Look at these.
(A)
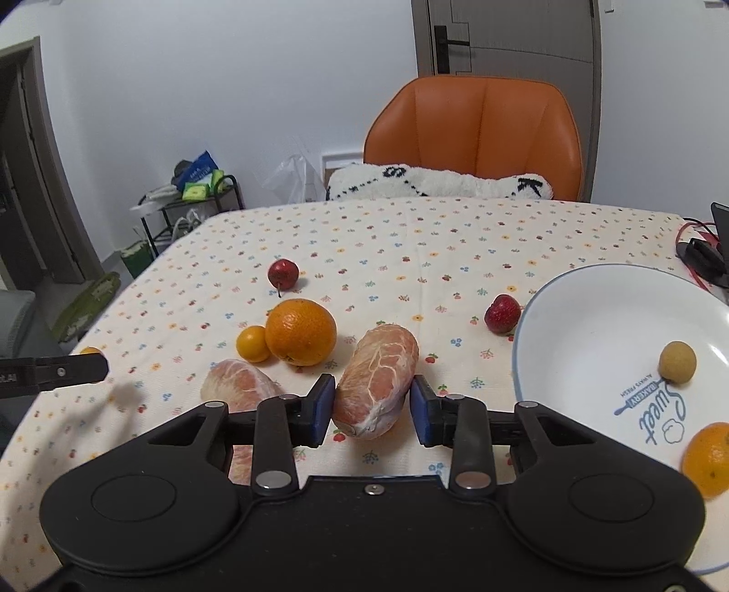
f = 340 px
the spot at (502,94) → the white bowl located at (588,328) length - 0.629 meters.
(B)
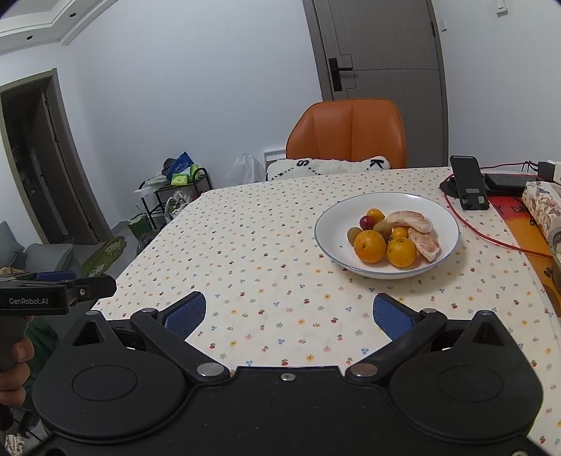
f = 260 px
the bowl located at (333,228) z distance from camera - 0.397 meters.
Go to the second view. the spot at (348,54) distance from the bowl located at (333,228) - 1.584 meters.
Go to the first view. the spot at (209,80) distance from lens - 1.352 meters.
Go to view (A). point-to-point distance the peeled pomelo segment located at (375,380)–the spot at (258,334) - 0.108 meters.
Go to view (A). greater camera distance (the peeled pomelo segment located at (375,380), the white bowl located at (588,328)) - The white bowl.
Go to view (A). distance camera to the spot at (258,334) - 0.208 meters.
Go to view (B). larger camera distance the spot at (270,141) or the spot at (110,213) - The spot at (110,213).
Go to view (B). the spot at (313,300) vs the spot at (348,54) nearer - The spot at (313,300).
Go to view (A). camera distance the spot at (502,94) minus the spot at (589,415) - 0.445 meters.
